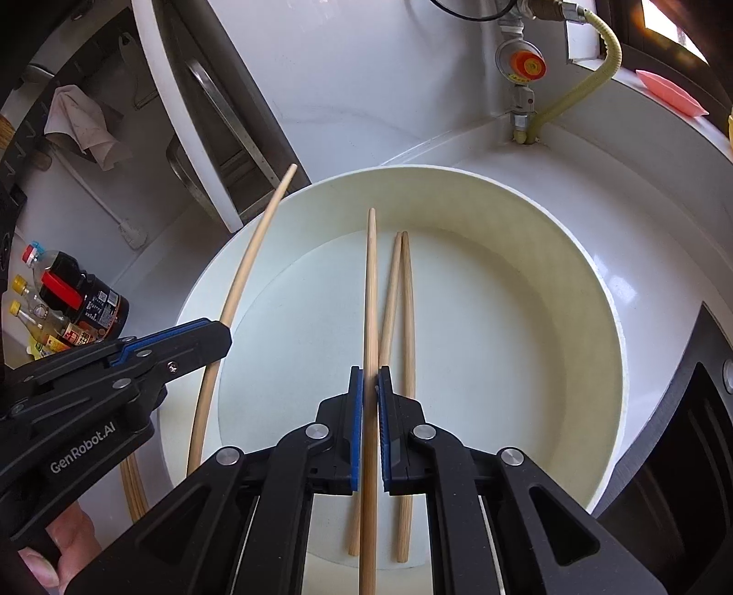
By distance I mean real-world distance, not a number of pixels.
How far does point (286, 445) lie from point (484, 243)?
0.193 meters

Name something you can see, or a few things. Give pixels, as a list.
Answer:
- basin (614, 366)

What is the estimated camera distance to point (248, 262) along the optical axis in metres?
0.144

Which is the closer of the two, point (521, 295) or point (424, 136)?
point (521, 295)

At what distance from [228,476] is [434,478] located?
53 mm

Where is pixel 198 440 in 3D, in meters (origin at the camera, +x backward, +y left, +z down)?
(-0.110, 0.083, 0.063)

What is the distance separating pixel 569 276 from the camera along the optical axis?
0.433 ft

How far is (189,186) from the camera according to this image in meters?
0.207

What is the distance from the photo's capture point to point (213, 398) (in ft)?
0.669

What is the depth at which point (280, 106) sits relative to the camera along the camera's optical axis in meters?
0.177

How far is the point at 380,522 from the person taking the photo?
132 millimetres

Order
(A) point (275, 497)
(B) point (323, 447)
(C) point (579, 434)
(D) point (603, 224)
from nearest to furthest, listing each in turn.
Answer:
(A) point (275, 497) < (B) point (323, 447) < (C) point (579, 434) < (D) point (603, 224)

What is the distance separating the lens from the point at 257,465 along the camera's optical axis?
0.069 metres

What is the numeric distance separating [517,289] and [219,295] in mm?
235

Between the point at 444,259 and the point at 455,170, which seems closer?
the point at 455,170

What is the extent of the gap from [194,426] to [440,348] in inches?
5.92

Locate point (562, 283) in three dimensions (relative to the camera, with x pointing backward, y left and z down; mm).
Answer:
(-141, -118, -17)

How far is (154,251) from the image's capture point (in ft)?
1.332
